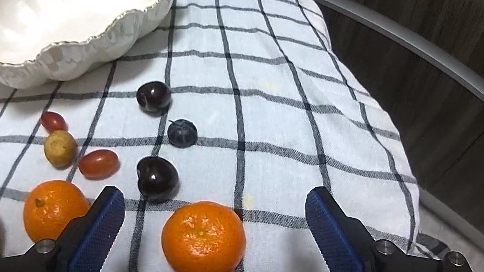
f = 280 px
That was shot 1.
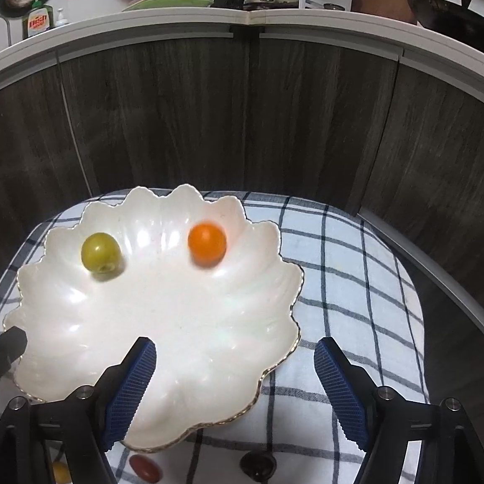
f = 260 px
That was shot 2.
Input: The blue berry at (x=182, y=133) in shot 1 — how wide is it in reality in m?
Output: 0.02
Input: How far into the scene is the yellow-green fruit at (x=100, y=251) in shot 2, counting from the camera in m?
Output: 0.25
